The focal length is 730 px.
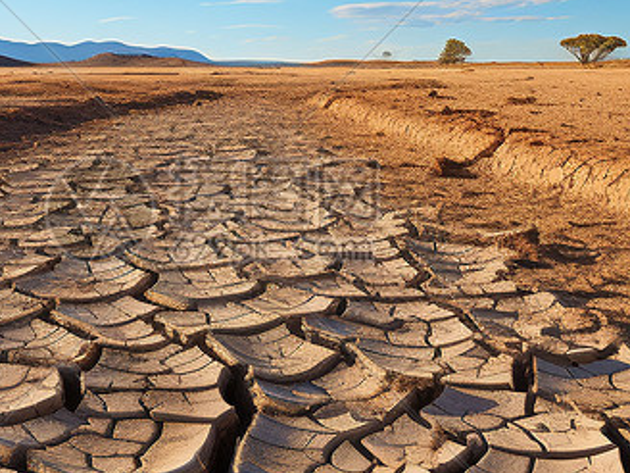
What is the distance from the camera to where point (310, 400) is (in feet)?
8.49

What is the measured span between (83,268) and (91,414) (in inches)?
66.9

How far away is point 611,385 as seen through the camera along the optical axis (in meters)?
2.88

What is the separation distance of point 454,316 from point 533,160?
13.2 ft

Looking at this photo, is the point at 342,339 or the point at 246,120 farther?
the point at 246,120

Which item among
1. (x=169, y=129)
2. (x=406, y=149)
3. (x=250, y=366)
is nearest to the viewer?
(x=250, y=366)

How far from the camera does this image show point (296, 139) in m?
10.7

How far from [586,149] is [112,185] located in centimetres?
433

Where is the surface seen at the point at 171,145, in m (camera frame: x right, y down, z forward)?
(-2.01, -1.26, 9.82)

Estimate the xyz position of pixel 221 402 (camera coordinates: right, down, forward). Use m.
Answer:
(-0.33, 0.57, 2.50)

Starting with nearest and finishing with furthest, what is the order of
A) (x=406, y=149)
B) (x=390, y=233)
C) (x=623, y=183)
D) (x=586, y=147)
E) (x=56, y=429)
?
(x=56, y=429)
(x=390, y=233)
(x=623, y=183)
(x=586, y=147)
(x=406, y=149)

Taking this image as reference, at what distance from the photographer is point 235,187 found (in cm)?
665

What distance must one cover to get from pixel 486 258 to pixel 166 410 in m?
2.59

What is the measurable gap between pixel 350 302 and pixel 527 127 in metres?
6.13

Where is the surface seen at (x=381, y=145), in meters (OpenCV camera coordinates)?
(0.84, -1.26, 10.15)

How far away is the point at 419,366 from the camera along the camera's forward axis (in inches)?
115

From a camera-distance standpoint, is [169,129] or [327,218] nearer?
[327,218]

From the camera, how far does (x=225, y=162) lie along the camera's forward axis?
26.9 feet

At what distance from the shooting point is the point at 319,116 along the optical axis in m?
15.1

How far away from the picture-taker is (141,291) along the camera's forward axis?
3.65m

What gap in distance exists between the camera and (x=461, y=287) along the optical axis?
13.0 feet

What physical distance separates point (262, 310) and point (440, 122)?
22.3ft

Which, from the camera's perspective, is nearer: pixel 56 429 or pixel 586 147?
pixel 56 429
